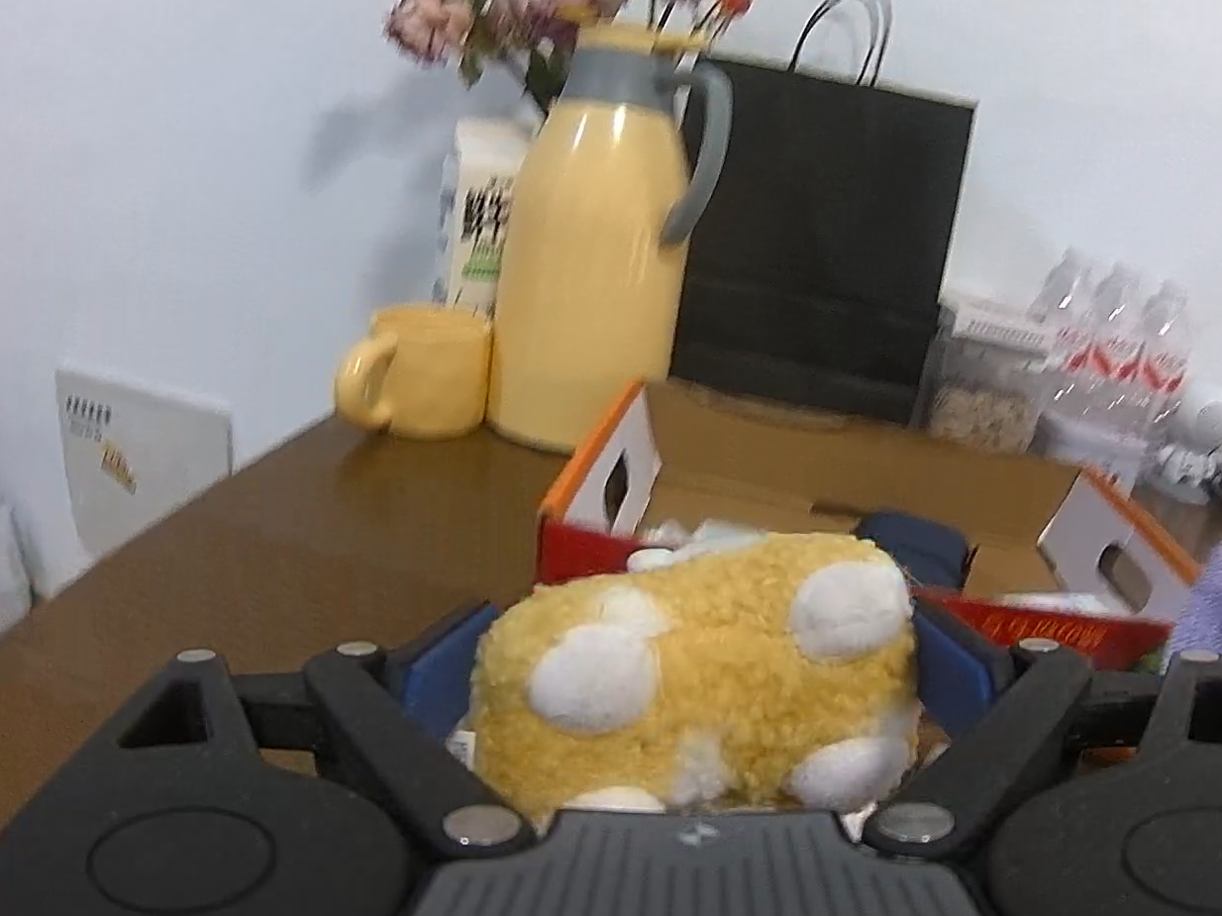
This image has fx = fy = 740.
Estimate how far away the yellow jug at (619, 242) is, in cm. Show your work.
True size: about 12.9 cm
Endpoints: (511, 214), (684, 260)
Size in pixels = sqrt((684 - 511)^2 + (260 - 214)^2) = 179 px
Distance = focal length * true size / size in pixels = 740 * 12.9 / 179 = 53.3 cm
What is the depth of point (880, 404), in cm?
65.2
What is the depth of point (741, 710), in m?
0.118
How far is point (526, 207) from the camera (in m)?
0.500
